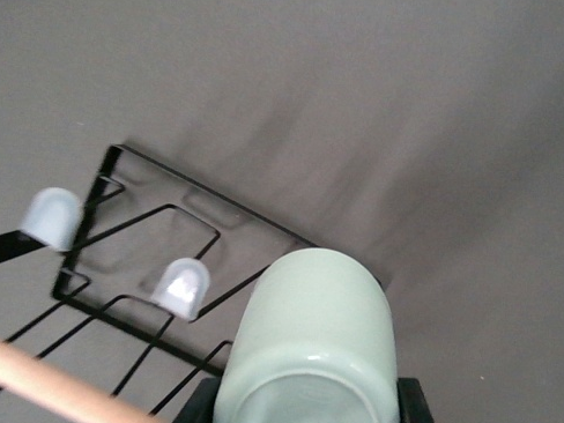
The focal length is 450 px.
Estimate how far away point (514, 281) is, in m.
0.355
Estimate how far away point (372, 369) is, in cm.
12.8
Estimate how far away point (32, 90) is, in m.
0.319
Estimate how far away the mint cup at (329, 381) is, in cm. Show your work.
True span ≈ 5.0 cm
Endpoints: (222, 381), (394, 381)
Span in the image = 394 − 222 = 172 px
Depth = focal length × true span ÷ span in the image = 450 × 5.0 ÷ 172 = 13.1 cm
